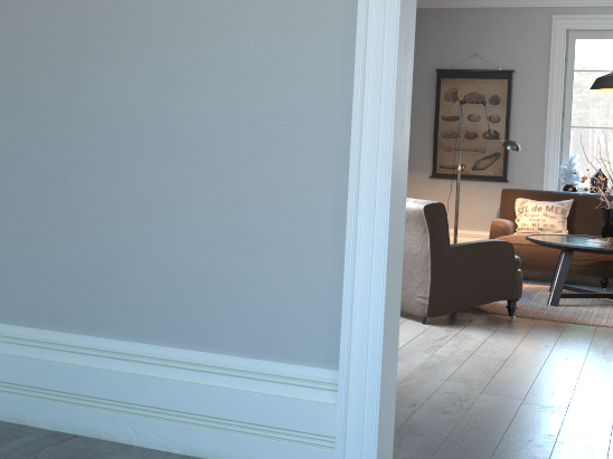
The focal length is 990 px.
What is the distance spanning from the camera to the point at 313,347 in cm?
333

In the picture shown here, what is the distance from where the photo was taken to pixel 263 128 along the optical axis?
3343 millimetres

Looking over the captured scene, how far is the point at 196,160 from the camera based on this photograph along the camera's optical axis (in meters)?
3.43

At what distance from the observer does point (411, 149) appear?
1053cm

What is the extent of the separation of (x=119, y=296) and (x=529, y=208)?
646 centimetres

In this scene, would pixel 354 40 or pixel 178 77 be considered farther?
pixel 178 77

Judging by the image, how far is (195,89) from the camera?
342 centimetres

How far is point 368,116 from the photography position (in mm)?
3203

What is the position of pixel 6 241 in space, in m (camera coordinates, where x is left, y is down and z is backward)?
(1.14, 0.05, -3.70)

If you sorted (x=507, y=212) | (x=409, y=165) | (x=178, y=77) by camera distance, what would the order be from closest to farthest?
1. (x=178, y=77)
2. (x=507, y=212)
3. (x=409, y=165)

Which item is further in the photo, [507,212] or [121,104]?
[507,212]

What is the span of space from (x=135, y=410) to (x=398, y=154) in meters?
1.29

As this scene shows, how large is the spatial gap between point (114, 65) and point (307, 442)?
1.48 meters

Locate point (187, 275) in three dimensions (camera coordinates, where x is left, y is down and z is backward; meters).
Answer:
(0.42, 0.16, -3.46)

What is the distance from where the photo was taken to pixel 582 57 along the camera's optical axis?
9972 millimetres

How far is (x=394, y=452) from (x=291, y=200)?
1.02m

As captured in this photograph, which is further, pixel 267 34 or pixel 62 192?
pixel 62 192

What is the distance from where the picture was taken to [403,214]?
3390 mm

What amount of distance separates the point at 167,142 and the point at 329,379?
38.9 inches

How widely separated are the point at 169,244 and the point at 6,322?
2.50 ft

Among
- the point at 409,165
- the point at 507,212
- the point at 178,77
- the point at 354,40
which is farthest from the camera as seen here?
the point at 409,165

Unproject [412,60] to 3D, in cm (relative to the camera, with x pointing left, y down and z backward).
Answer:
(-36, -57, -336)

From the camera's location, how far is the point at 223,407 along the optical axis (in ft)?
11.2
